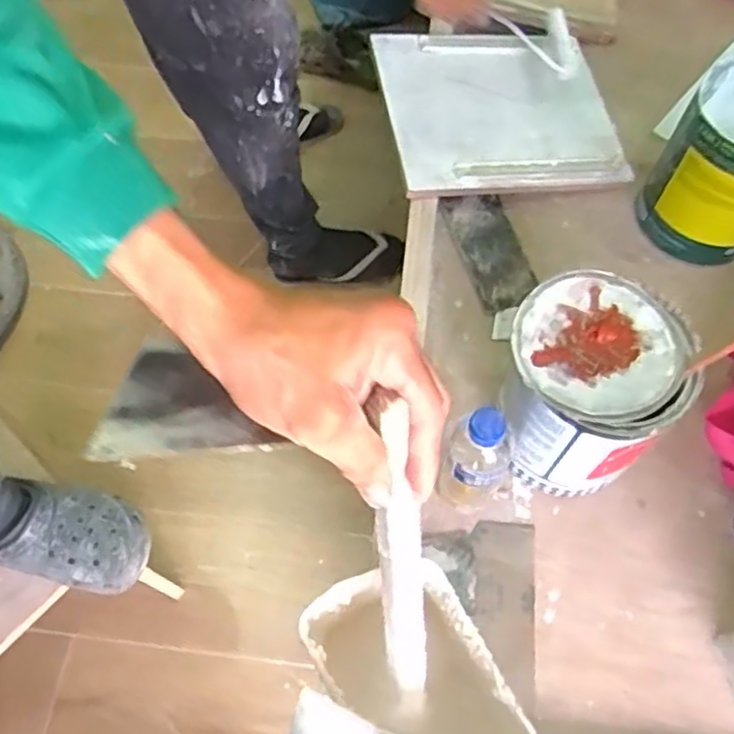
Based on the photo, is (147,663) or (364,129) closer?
(147,663)

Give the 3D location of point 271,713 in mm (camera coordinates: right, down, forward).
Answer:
(-137, 497, 987)

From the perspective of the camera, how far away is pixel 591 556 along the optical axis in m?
0.747

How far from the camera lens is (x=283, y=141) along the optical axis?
38.87 inches

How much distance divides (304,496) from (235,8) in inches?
26.92

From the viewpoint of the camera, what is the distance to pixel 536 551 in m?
0.738

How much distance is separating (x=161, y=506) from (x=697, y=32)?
1121 millimetres

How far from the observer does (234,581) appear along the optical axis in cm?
105.8

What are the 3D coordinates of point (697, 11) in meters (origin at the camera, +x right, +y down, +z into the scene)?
(0.527, -0.567, 1.097)

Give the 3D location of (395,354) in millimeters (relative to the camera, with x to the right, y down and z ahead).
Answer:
(12, -5, 288)

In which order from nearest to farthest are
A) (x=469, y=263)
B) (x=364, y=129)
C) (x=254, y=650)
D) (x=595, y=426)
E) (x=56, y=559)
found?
1. (x=595, y=426)
2. (x=56, y=559)
3. (x=469, y=263)
4. (x=254, y=650)
5. (x=364, y=129)

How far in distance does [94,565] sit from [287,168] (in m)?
0.605

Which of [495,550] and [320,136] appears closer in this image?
[495,550]

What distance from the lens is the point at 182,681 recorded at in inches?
39.42

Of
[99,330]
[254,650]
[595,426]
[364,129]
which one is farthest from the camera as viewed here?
[364,129]

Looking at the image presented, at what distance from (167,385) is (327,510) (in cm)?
77.6

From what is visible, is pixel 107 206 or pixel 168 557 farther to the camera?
pixel 168 557

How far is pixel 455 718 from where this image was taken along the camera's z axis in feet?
1.977

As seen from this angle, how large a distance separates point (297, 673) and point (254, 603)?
0.119 meters

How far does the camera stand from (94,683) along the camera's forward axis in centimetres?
98.4

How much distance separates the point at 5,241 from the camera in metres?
1.250

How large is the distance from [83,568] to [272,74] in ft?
2.136

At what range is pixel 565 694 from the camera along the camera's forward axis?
68.7 centimetres
